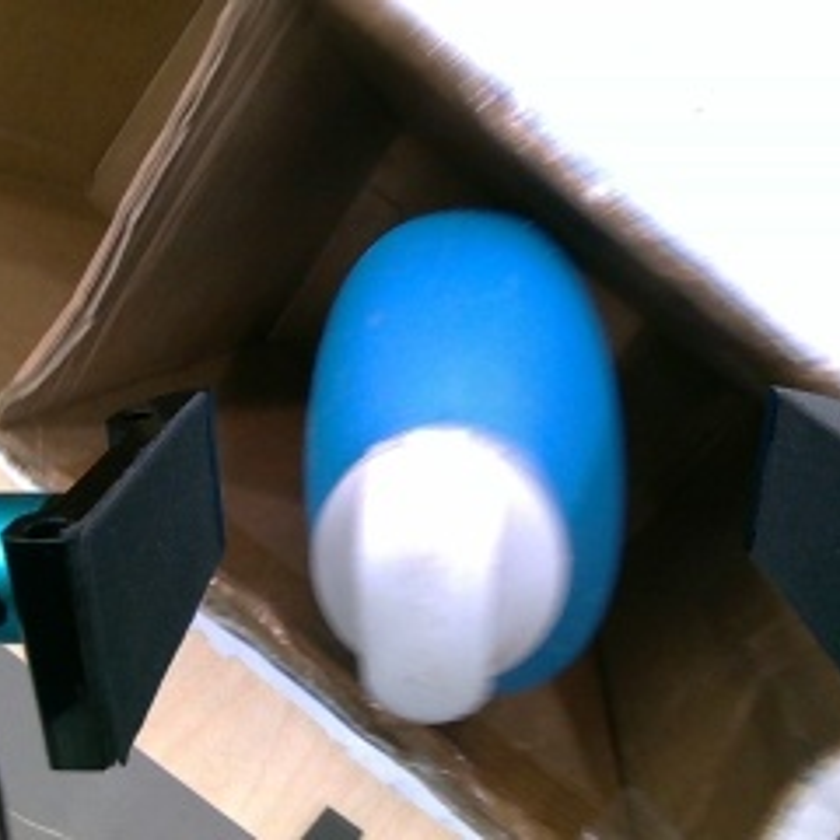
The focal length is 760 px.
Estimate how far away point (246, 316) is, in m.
0.231
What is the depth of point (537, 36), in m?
0.262
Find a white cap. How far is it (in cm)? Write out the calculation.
Position in the image: (460, 463)
Endpoints: (376, 446), (503, 672)
Size in the image = √((503 - 376)² + (672 - 446)²) = 259 px
Real size ≈ 3.4 cm
Distance from the camera = focal length · real size / size in the image = 760 · 3.4 / 259 = 10.0 cm
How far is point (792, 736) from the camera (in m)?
0.146
